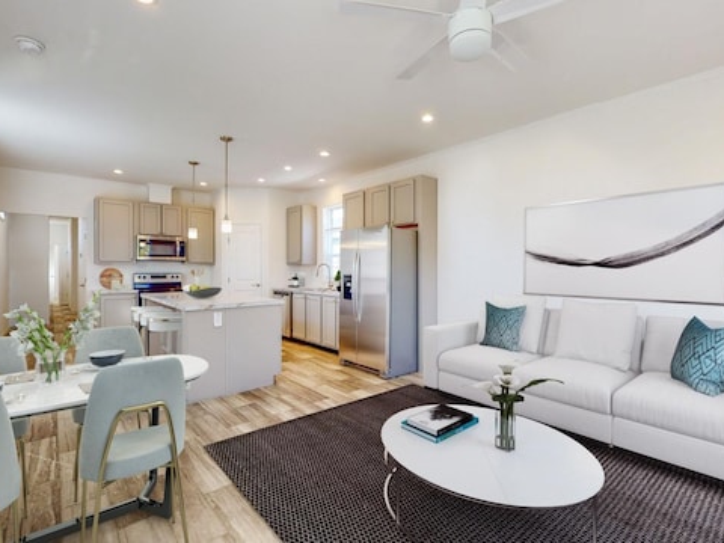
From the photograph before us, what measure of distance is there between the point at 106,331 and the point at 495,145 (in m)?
3.94

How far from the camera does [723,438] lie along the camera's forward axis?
210 cm

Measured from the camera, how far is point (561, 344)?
10.9 ft

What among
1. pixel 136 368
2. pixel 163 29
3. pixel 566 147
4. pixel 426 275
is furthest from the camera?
pixel 426 275

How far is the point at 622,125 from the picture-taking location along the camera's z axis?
3269 millimetres

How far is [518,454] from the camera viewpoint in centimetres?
188

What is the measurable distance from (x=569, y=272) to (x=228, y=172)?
196 inches

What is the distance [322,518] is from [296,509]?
0.17 metres

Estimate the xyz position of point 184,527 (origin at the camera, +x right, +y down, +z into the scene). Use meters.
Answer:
(-0.81, 1.18, 1.86)

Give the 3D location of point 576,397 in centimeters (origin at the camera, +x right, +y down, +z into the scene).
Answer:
(154, 90, 271)

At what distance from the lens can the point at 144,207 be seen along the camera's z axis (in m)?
6.82

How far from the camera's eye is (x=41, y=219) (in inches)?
362

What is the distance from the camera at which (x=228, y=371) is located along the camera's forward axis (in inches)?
158

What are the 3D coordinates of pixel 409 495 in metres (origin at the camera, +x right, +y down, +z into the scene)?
(0.28, 1.29, 2.24)

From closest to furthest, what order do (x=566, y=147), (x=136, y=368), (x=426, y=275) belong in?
1. (x=136, y=368)
2. (x=566, y=147)
3. (x=426, y=275)

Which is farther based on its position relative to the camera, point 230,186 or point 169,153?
point 230,186

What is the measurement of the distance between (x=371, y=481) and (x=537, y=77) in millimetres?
3096

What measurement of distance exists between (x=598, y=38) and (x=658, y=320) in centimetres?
212

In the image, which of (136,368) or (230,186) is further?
(230,186)

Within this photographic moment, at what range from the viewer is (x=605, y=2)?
2070mm

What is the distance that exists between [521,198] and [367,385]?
8.52ft

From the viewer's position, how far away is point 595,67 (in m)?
2.75

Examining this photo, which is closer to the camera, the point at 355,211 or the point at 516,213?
the point at 516,213
